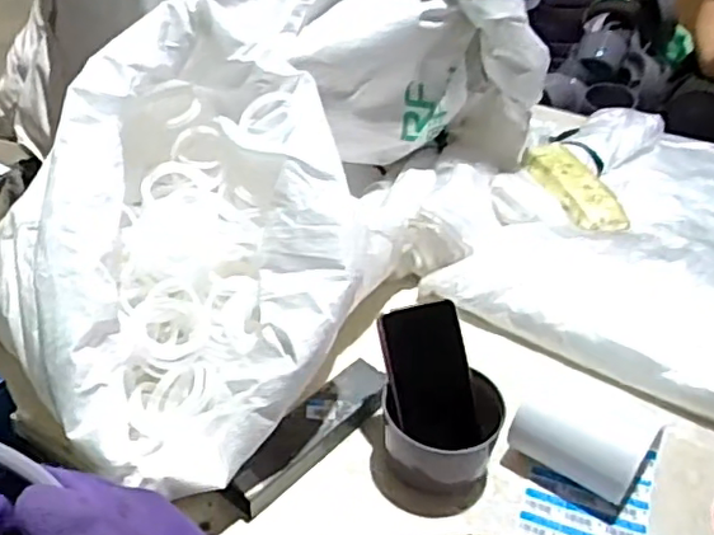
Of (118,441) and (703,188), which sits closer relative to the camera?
(118,441)

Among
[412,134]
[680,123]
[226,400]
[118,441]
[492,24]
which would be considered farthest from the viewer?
[680,123]

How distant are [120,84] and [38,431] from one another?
345 millimetres

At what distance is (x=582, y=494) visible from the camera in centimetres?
67.3

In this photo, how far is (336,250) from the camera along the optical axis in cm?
63.4

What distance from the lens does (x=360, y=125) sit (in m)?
0.915

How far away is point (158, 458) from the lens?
62.1cm

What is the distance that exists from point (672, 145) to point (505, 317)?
49.4cm

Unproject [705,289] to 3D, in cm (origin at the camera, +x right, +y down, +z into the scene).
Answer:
(38.2, 2.5, 81.1)

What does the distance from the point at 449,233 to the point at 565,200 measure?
0.177 meters

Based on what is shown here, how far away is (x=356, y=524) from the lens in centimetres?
64.1

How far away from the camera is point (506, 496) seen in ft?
2.178

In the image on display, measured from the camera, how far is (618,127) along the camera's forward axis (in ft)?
3.554

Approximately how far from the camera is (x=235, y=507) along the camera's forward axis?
2.103 feet

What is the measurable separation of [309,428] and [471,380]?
0.160 m

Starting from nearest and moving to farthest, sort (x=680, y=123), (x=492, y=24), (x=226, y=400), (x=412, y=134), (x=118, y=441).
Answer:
(x=118, y=441) → (x=226, y=400) → (x=492, y=24) → (x=412, y=134) → (x=680, y=123)

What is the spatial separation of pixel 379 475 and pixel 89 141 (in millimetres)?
395

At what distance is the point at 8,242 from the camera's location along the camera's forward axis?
0.691 m

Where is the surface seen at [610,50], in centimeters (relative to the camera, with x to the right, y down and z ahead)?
(56.1, -47.9, 166.4)

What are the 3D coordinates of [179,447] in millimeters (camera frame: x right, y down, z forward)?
(-155, 158, 626)

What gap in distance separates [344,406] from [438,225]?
270 mm

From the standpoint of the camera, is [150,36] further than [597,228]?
No

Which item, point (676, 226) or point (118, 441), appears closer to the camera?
point (118, 441)
